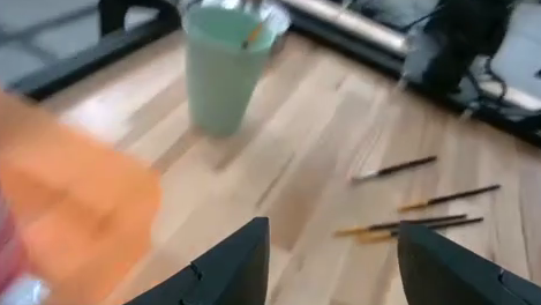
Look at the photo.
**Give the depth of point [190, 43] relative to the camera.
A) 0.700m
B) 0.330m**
B

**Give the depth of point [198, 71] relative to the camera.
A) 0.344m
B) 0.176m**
A

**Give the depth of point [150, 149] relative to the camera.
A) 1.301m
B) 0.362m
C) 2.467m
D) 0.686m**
B

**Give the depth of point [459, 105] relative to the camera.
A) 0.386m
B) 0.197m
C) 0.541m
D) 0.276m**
C

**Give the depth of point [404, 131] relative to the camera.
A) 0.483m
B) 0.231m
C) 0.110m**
A

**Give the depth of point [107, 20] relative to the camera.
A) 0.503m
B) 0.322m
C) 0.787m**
A

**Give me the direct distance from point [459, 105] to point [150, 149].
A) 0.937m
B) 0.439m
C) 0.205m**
B

